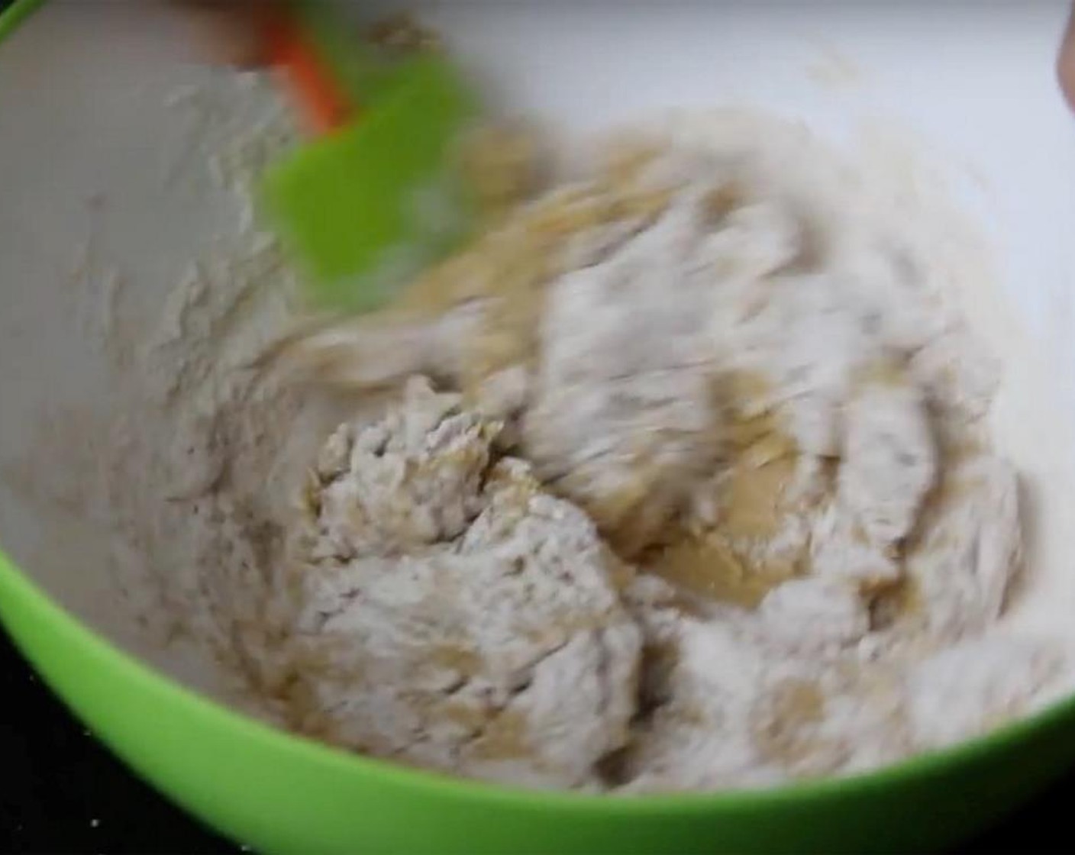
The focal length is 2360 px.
> need width of the shaggy dough near <688, 468>
Somewhere near 18.2 cm.
> Can the hand, opened 9 cm, get around the green spatula head?
yes
> In the actual world, the shaggy dough near <688, 468> is how far from the green spatula head near <379, 191>?
Somewhere around 10.4 cm.
